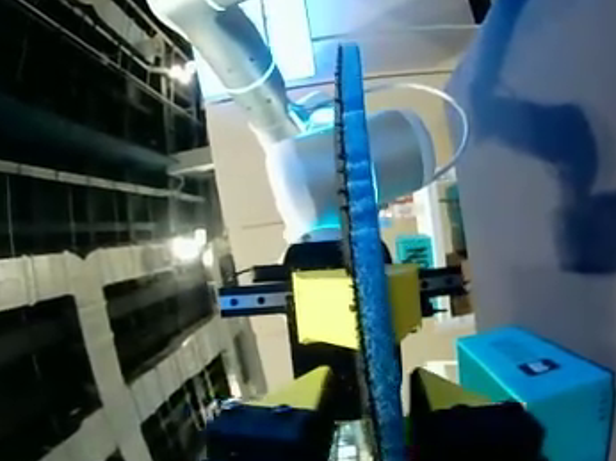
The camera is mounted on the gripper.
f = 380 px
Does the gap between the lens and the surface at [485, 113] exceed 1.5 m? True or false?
false
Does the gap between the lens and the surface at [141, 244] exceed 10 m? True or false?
false
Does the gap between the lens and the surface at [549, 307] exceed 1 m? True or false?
false
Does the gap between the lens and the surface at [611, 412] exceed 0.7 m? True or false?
false
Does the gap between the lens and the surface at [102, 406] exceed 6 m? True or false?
false
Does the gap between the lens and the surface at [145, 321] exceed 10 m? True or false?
false
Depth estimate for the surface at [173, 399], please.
4.86 m
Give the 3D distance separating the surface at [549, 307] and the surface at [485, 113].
0.44 m
